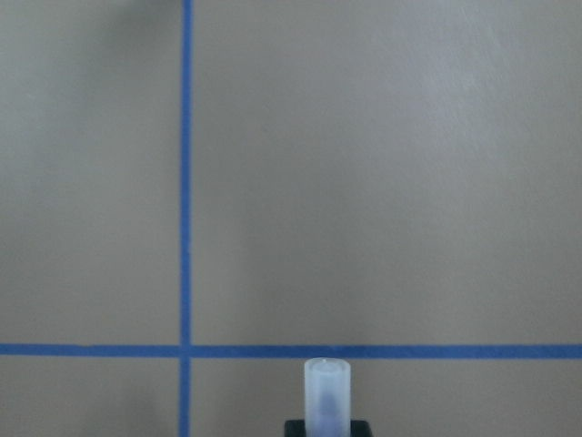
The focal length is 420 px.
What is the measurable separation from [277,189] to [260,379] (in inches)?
6.33

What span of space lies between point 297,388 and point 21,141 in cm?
38.3

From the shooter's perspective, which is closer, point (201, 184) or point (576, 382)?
point (576, 382)

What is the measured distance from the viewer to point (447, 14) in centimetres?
37.8

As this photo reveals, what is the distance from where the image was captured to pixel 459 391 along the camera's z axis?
31.1 centimetres

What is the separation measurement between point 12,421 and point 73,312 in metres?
0.110

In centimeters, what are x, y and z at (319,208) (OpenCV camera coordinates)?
(2.5, -0.7, 36.4)

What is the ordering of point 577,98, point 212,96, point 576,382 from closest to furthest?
point 576,382
point 577,98
point 212,96

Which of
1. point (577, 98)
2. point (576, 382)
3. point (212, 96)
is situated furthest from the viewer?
point (212, 96)

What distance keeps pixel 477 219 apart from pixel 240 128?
224 mm

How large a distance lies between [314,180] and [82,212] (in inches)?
9.12

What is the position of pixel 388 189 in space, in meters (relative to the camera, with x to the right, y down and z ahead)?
(0.083, -0.023, 0.356)

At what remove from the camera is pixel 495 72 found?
0.359m

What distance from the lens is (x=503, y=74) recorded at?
14.06 inches

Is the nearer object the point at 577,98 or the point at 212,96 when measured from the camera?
the point at 577,98

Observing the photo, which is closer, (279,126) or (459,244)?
(459,244)

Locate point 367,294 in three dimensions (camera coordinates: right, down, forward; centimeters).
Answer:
(6.2, 6.3, 34.0)

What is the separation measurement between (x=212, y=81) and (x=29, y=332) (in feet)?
0.975

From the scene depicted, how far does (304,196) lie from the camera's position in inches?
14.56

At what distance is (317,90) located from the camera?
1.277ft

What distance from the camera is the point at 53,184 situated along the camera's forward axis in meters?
0.428

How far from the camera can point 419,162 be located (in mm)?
356

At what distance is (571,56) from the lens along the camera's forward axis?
348 mm
